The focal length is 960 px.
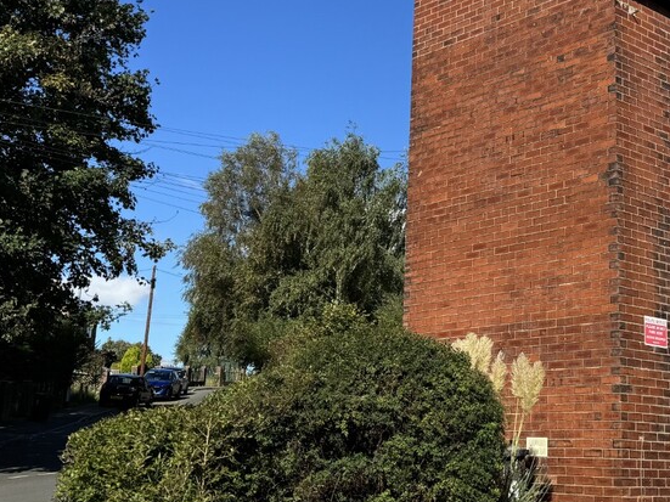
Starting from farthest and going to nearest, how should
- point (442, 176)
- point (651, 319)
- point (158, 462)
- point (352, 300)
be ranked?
point (352, 300) → point (442, 176) → point (651, 319) → point (158, 462)

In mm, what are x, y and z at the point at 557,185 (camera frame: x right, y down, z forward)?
(2680, -784, 11395)

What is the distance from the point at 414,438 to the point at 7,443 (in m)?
25.4

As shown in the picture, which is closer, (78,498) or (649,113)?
(78,498)

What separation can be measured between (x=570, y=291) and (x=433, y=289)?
250 centimetres

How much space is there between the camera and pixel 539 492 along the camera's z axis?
33.3ft

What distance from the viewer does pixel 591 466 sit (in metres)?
10.3

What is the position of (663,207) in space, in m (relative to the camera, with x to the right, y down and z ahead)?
(3.93, -0.51, 11.16)

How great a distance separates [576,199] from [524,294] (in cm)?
134

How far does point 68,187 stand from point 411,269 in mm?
11386

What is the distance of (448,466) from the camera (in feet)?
27.6

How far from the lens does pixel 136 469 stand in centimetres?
832

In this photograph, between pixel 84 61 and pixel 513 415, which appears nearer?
pixel 513 415

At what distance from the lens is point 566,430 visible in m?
10.7

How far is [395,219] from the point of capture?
3885 centimetres

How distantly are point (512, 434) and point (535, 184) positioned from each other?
3020mm

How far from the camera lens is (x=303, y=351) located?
9.72 metres

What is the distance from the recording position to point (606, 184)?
35.3ft

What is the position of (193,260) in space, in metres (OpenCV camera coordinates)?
(-5.75, 0.35, 42.24)

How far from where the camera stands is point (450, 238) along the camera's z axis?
42.2 ft

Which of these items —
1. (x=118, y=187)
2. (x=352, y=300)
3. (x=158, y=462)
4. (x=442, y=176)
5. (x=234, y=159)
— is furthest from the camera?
(x=234, y=159)

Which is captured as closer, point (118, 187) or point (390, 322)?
point (390, 322)

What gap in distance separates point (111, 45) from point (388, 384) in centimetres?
1757
